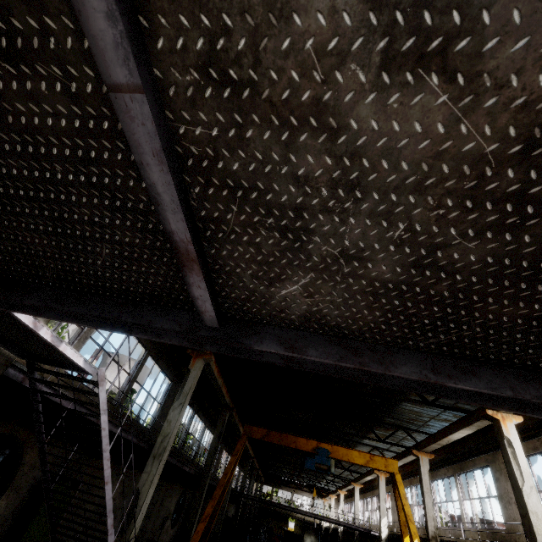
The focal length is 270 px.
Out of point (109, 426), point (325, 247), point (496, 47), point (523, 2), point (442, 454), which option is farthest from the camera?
point (442, 454)

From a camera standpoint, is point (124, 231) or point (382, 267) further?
point (124, 231)

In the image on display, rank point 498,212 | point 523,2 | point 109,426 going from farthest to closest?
point 109,426 > point 498,212 > point 523,2

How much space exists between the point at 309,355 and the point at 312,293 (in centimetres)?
47

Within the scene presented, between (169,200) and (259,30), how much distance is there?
0.68 m

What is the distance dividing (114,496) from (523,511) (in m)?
15.7

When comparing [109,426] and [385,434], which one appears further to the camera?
[385,434]

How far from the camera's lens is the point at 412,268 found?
4.14ft

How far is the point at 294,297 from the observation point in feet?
5.31

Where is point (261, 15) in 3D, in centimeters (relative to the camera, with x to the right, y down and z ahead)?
(-3, -69, 73)

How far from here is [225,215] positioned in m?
1.27

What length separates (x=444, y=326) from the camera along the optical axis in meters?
1.51

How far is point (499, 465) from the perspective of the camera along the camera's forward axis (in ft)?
45.8

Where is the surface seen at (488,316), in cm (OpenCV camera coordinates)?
(111, 23, 138)

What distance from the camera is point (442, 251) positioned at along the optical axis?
116 centimetres

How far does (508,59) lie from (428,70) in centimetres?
18

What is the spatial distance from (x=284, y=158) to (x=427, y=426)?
73.3 ft

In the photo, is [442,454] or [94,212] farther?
[442,454]

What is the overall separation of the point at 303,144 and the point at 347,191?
25 cm

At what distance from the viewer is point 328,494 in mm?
47844

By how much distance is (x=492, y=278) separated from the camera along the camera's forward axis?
120 cm

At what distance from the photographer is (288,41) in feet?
2.50

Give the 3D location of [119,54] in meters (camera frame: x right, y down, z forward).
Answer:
(-0.45, -0.64, 0.80)
